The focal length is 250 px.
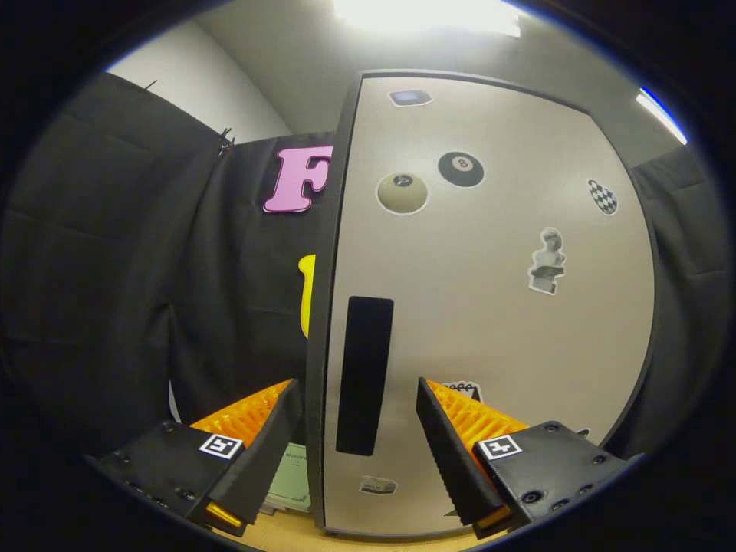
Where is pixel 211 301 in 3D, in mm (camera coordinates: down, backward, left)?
(101, -743, 559)

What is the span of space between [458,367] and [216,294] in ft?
2.73

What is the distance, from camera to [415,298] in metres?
0.17

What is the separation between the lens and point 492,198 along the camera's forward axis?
0.17 meters

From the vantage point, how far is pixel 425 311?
16.5 cm

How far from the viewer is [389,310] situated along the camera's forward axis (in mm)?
168

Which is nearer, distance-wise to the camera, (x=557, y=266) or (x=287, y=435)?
(x=287, y=435)

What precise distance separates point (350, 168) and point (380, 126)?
67 millimetres

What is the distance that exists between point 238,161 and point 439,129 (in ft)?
3.02

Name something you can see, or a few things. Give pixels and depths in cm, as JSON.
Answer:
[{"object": "tall pale cabinet", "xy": [481, 307], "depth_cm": 16.0}]

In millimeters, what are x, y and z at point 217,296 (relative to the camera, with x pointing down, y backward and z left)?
(78, -738, 525)

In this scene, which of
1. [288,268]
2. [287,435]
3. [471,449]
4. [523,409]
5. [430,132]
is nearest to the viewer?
[471,449]

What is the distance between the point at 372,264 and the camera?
176 millimetres

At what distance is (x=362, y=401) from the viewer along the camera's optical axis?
15.8cm

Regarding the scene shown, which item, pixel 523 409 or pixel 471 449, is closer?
pixel 471 449

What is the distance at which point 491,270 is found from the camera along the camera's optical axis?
164 millimetres

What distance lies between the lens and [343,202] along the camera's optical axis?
0.19 meters

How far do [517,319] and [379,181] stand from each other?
6.41 inches
